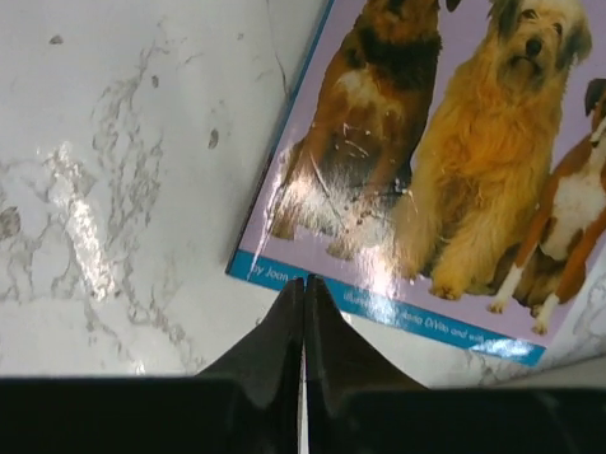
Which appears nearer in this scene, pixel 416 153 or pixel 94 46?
pixel 94 46

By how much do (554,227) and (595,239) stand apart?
0.072ft

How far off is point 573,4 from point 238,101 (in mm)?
135

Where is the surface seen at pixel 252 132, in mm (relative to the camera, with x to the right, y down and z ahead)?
(-19, -35, 185)

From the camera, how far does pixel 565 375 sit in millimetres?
244

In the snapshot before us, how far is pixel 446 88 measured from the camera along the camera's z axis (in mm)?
190

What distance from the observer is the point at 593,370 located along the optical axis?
0.801 feet

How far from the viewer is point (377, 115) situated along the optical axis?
18.8 centimetres

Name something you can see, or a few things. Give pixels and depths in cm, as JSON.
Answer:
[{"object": "marble table", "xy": [61, 177], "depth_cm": 17.6}, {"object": "dog book", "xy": [467, 164], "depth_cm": 19.8}]

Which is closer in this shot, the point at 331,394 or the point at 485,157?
the point at 331,394

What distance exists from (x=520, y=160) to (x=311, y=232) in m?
0.09

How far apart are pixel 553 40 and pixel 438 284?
4.20 inches

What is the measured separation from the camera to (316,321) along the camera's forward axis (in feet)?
0.35

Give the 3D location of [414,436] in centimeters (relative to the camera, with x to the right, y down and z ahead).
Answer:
(0.7, 1.3, 3.1)

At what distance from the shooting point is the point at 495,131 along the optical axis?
0.20 meters

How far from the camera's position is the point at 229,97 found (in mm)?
180

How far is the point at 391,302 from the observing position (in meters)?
0.21

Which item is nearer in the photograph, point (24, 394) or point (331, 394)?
point (24, 394)
